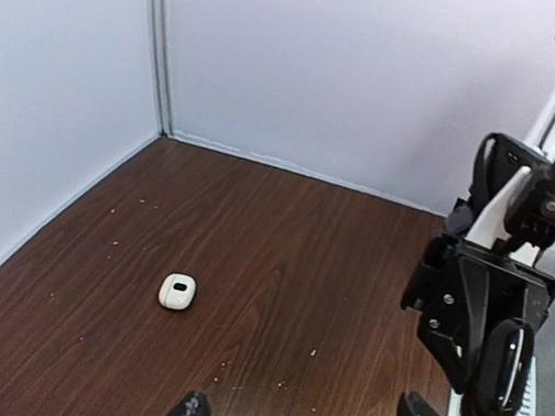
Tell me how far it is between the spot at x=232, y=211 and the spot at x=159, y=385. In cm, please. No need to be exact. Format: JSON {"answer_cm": 33}
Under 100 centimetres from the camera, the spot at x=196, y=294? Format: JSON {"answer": true}
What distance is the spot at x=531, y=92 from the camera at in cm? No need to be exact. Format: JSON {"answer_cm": 51}
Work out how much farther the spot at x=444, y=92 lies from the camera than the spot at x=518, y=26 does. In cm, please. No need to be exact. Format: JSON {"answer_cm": 12}
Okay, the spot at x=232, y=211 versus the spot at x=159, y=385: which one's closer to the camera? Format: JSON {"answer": "spot at x=159, y=385"}
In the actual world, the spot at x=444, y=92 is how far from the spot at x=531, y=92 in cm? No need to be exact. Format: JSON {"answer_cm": 16}
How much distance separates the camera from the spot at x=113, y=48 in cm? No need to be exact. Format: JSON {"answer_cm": 67}
